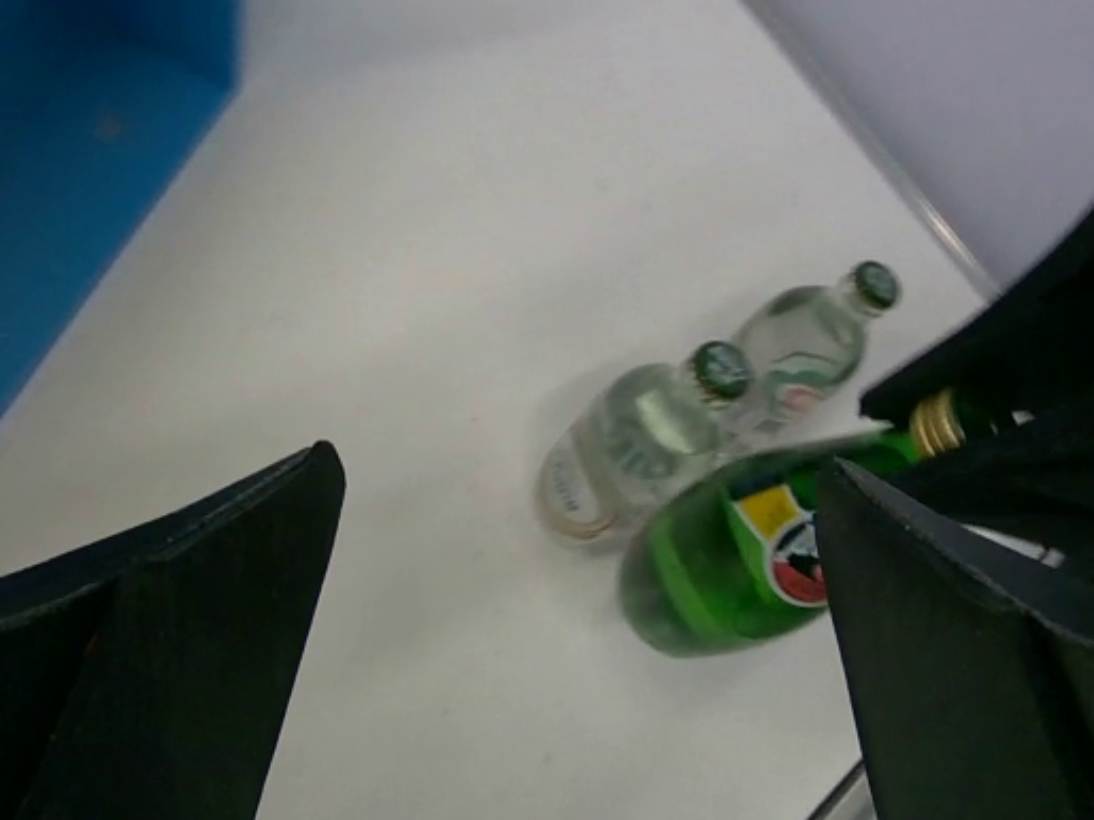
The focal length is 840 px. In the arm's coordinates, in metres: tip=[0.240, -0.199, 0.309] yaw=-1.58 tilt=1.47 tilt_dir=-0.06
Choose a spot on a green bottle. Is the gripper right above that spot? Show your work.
Green bottle: at (722, 571)
Where the gripper would land: (339, 735)
Gap right in the image ≈ 0.103 m
Gap up in the image ≈ 0.036 m
Image right, in the arm's axes = (cos(yaw), sin(yaw)) = (cos(-1.58), sin(-1.58)) = (-0.009, -1.000)
Image up, in the arm's axes = (-sin(yaw), cos(yaw)) = (1.000, -0.009)
Move = gap right × image right + gap up × image up = 0.103 × (-0.009, -1.000) + 0.036 × (1.000, -0.009) = (0.035, -0.103) m
Goal = tip + move = (0.240, -0.199) + (0.035, -0.103) = (0.275, -0.302) m
Distance to move = √(0.035² + (-0.103)²) = 0.109 m
Lined up (within 0.02 m)? 0.109 ≥ 0.02, so no
